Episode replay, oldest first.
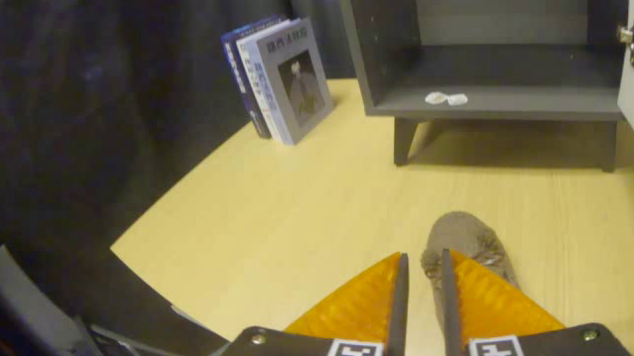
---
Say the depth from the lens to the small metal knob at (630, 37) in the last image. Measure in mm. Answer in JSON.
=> {"answer_mm": 176}
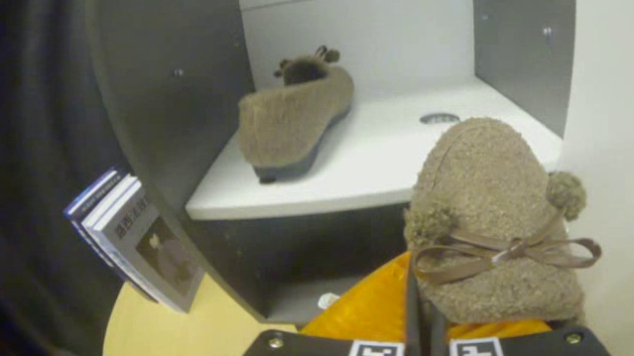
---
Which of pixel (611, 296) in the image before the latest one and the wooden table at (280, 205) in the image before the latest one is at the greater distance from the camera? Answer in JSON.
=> {"answer": "wooden table at (280, 205) in the image before the latest one"}
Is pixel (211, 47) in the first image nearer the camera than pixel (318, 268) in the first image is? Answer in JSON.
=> {"answer": false}
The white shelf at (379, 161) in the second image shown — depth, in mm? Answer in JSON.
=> {"answer_mm": 263}
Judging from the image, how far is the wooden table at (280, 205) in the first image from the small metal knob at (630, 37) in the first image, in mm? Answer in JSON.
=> {"answer_mm": 525}
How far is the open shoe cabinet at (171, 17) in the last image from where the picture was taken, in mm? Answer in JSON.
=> {"answer_mm": 236}
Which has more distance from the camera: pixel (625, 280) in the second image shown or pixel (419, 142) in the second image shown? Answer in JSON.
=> {"answer": "pixel (419, 142) in the second image shown"}
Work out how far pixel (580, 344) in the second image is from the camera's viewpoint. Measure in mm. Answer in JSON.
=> {"answer_mm": 54}
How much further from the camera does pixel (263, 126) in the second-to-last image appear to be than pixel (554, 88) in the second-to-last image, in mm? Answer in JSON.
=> {"answer_mm": 359}
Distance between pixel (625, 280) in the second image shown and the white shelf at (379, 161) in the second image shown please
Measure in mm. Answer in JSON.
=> {"answer_mm": 233}
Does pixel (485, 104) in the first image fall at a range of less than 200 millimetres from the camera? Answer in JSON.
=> {"answer": false}
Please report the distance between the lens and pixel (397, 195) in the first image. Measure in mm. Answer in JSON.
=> {"answer_mm": 442}
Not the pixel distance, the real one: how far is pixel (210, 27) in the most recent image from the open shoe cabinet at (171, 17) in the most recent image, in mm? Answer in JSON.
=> {"answer_mm": 90}
